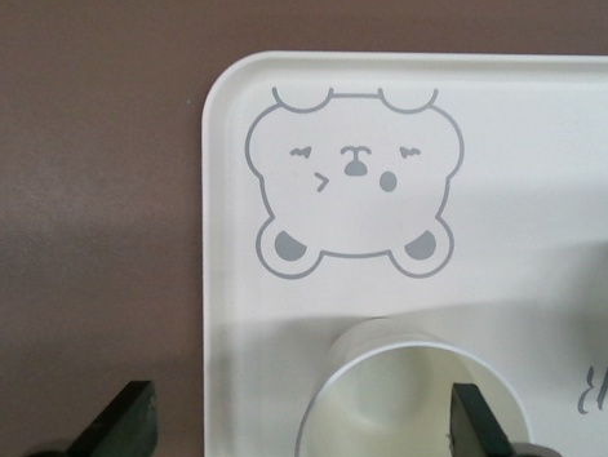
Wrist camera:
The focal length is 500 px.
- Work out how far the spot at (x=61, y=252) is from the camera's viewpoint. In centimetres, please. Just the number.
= 24.5
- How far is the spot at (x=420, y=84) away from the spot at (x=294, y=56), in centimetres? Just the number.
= 6.1
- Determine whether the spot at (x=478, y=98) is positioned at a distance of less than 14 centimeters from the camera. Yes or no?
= no
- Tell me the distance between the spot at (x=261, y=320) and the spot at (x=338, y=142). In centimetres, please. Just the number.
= 9.2
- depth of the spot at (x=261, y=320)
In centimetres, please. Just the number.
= 23.9
